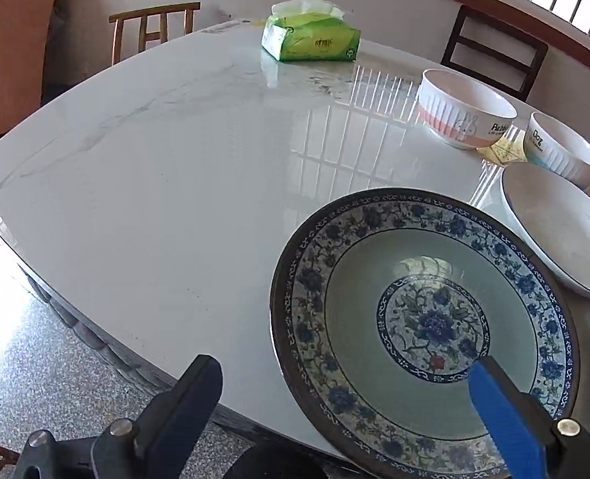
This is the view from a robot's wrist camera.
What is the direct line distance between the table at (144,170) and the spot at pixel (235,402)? Around 19.9 centimeters, point to point.
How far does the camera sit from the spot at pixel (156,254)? I'd say 20.0 centimeters.
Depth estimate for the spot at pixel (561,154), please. The camera is 25.7 centimeters from the spot at pixel (561,154).
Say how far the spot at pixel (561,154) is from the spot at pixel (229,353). roughly 35.7 centimeters
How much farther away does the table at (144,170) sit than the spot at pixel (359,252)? 5.6 centimeters more distance.
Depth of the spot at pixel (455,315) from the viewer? The depth is 18.0 centimeters.
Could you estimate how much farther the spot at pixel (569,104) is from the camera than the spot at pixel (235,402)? Looks like 68.2 centimeters.
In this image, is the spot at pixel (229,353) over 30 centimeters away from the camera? No
